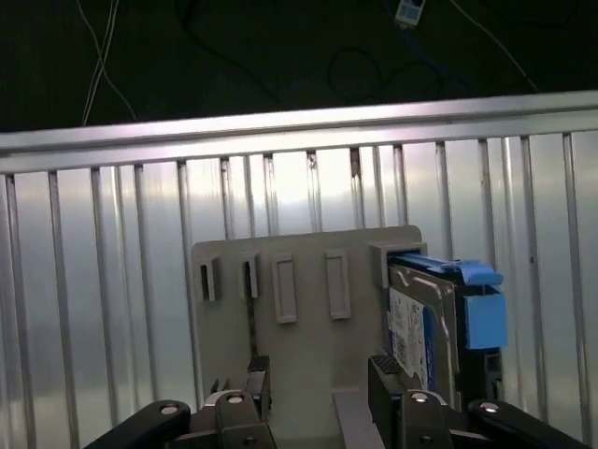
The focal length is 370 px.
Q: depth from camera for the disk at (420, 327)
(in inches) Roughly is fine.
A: Approximately 9 inches
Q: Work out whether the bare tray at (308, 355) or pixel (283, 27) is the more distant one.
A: Pixel (283, 27)
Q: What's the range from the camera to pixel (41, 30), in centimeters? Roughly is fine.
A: Approximately 114 centimeters
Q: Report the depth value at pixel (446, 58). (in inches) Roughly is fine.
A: Approximately 45 inches
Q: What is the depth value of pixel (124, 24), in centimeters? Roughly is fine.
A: Approximately 114 centimeters
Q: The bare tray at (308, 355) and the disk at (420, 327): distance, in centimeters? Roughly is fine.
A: Approximately 13 centimeters
